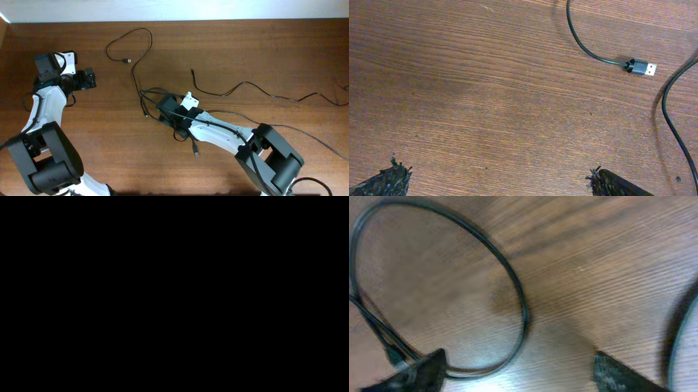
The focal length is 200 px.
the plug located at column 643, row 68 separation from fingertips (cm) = 20.3
